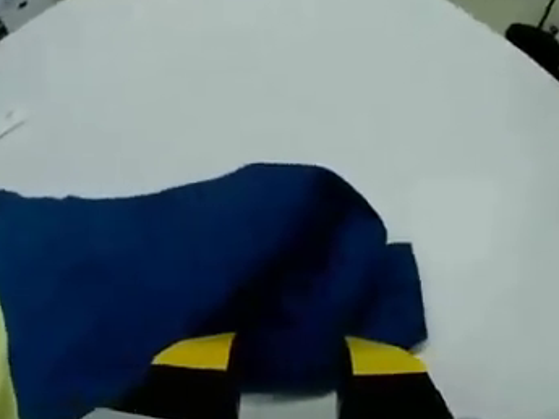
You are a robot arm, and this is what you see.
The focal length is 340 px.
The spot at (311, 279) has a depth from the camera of 5.2 in.
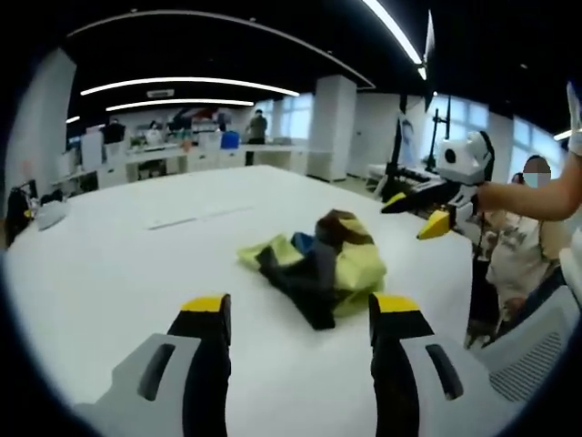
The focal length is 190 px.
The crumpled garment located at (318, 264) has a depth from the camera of 8.7 in.
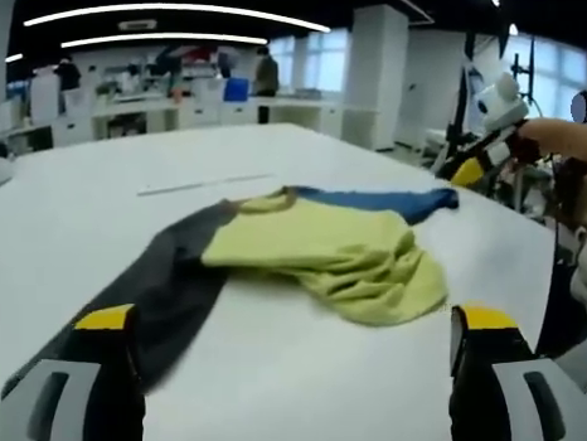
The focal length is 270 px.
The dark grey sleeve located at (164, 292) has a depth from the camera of 9.3 in.
